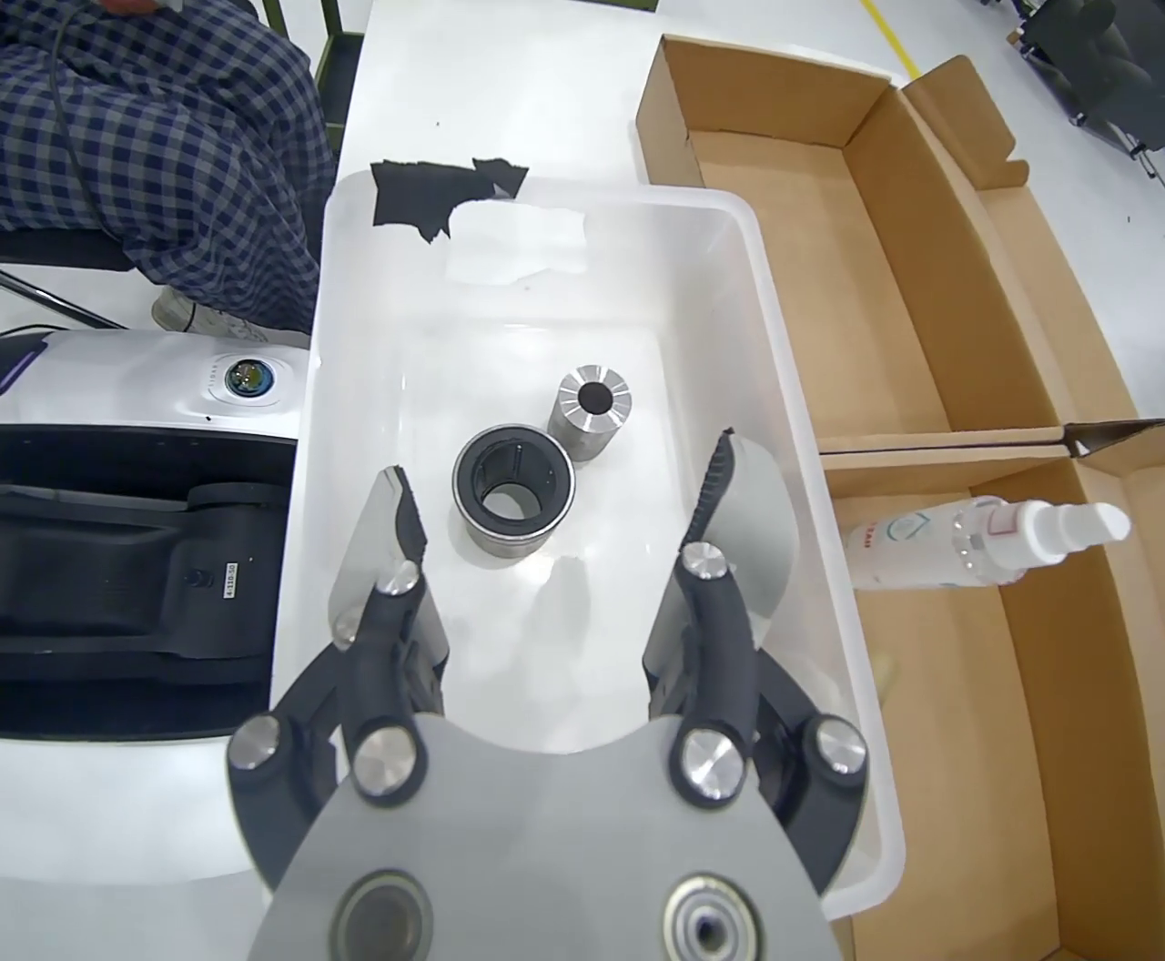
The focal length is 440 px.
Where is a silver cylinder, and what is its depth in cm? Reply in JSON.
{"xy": [592, 405], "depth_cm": 22.0}
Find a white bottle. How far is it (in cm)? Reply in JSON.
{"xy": [977, 541], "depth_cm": 17.2}
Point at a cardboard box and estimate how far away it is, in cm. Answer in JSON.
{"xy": [957, 365], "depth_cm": 29.7}
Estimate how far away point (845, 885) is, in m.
0.13
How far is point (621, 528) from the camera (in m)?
0.25
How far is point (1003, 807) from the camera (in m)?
0.23
